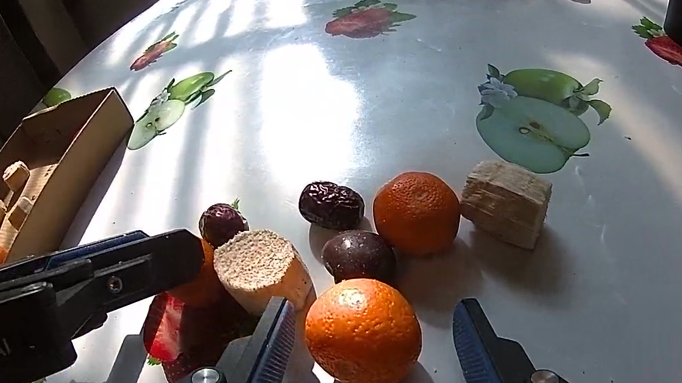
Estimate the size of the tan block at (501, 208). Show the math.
Actual span ≈ 2.7 cm
Endpoints: (492, 233), (518, 165)
Apparent span = √((518 - 492)² + (233 - 165)²) = 73 px
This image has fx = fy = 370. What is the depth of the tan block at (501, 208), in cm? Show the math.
Depth = focal length · actual span / apparent span = 370 · 2.7 / 73 = 13.7 cm
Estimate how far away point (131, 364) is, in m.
0.13
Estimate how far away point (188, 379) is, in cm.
7.3
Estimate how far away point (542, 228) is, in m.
0.14
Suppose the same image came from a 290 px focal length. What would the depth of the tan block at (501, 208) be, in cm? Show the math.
Depth = focal length · actual span / apparent span = 290 · 2.7 / 73 = 10.7 cm
